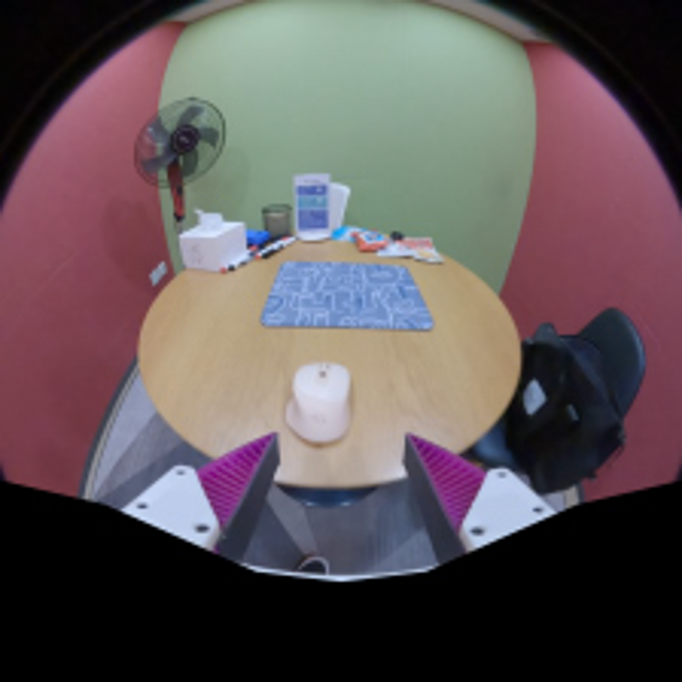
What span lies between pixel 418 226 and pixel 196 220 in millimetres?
1398

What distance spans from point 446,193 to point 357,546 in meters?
1.789

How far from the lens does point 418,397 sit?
1.099ft

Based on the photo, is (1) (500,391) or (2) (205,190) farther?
(2) (205,190)

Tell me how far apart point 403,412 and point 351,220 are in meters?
1.388

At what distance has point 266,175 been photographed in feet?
4.105

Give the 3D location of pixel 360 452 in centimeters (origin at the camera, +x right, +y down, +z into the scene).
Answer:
(2.1, 12.2, 27.3)

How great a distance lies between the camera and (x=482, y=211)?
1367mm

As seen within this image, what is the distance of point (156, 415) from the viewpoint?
3.394ft

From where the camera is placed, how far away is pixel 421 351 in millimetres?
403

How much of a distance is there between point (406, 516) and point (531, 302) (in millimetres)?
1463

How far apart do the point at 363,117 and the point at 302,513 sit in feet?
6.065

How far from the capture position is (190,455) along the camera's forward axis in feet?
3.021

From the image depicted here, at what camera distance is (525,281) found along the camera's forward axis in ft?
4.738

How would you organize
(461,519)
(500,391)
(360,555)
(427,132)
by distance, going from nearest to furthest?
1. (461,519)
2. (500,391)
3. (360,555)
4. (427,132)

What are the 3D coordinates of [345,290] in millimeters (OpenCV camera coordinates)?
(8, -98, 524)

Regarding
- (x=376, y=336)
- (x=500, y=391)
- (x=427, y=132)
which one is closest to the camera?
(x=500, y=391)

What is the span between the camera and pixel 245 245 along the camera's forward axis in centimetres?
63.1

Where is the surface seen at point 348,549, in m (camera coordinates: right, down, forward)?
(0.025, 0.730, 0.710)

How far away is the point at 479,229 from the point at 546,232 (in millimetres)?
473

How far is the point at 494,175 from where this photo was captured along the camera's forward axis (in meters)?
1.189

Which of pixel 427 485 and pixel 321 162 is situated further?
pixel 321 162

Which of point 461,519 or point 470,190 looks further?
point 470,190
